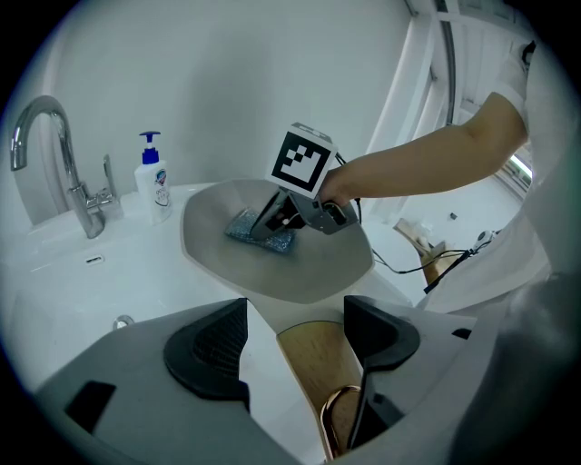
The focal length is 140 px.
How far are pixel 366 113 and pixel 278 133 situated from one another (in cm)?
59.7

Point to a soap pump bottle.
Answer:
(153, 177)

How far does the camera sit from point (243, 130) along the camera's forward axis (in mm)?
378

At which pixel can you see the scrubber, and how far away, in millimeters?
(258,231), 230 millimeters

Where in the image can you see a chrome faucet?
(66,149)

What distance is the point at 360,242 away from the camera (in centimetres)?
22.0

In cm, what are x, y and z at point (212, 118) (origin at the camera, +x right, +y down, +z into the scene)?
(-23.5, -33.4, 30.1)

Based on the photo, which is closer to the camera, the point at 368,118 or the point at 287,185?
the point at 287,185

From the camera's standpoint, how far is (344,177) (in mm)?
168

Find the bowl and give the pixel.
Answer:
(299, 268)

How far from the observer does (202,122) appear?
29.1cm

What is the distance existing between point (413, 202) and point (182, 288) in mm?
2936

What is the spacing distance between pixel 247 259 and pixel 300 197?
150 mm

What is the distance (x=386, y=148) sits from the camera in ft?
2.473

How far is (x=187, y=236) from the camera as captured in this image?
139mm

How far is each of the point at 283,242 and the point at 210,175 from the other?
36.5 centimetres

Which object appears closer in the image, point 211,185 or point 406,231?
point 211,185

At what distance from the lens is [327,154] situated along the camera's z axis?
0.132m

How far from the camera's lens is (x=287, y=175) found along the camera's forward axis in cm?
14.6

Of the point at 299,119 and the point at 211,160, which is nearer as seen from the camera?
the point at 211,160

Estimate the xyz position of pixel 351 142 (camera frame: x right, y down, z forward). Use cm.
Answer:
(34.2, -52.2, 67.6)
